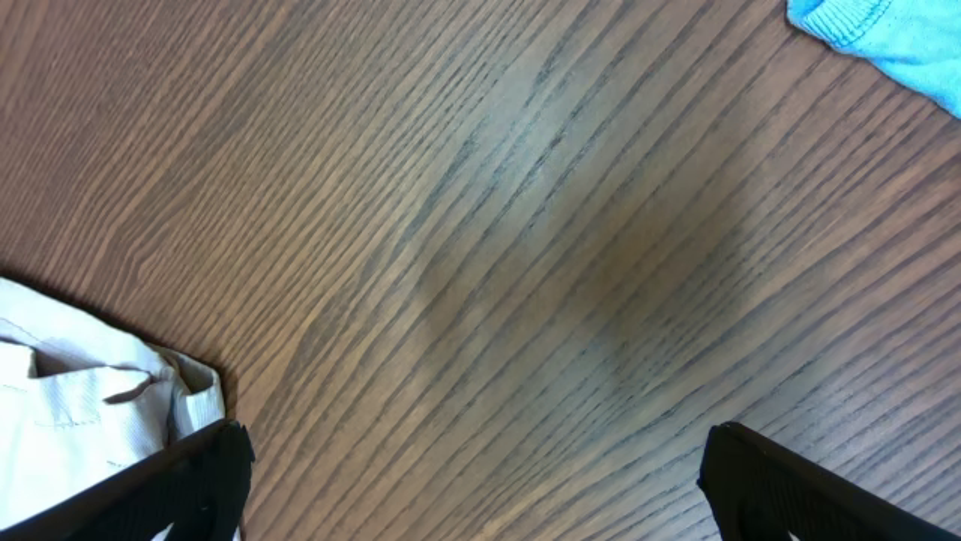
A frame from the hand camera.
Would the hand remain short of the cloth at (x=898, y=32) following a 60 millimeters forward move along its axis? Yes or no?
Yes.

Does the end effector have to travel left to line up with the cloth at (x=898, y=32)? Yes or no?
No.

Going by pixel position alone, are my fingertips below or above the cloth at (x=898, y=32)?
Below.

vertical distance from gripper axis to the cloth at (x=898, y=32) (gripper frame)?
Up by 76 millimeters.

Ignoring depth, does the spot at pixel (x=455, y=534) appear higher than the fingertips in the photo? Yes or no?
No.

